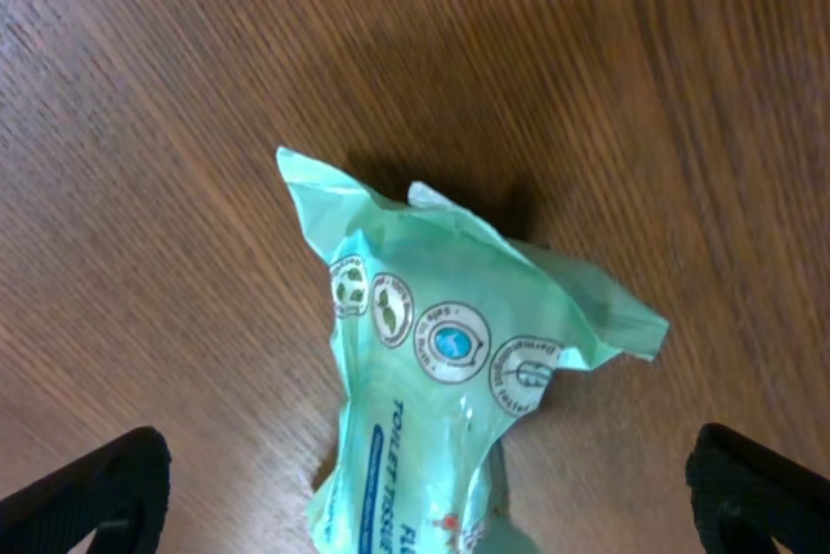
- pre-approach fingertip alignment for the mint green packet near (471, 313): right by 0.5 cm; up by 2.7 cm
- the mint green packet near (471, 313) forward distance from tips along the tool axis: 0.7 cm
